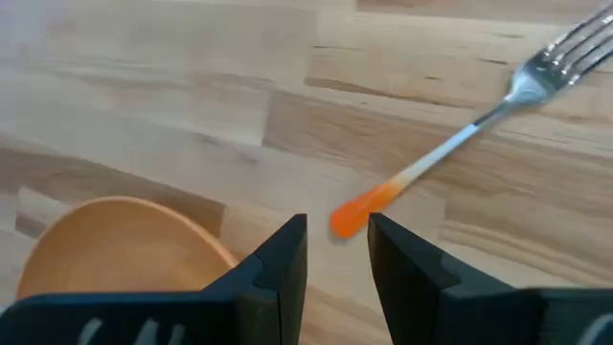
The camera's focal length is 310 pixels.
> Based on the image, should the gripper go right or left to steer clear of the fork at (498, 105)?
Left
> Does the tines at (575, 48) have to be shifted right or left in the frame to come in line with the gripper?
Left
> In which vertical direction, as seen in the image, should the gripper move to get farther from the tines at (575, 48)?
Down
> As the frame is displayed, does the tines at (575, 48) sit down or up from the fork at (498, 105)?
Up
